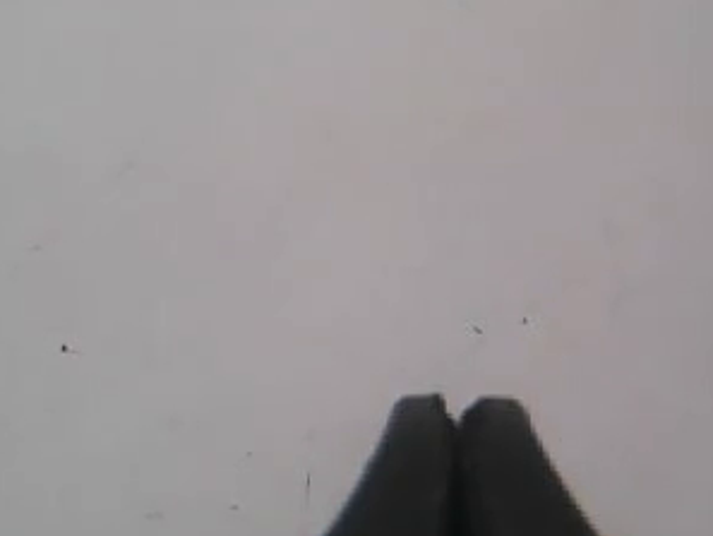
The distance between the lens and the surface at (x=589, y=234) is 35 cm.
Measured from the camera, the surface at (x=82, y=270) is 30 cm away.
Judging by eye, the surface at (x=188, y=3) is 38 cm from the camera.
From the surface at (x=82, y=270) to the surface at (x=414, y=248) it is 9 cm.
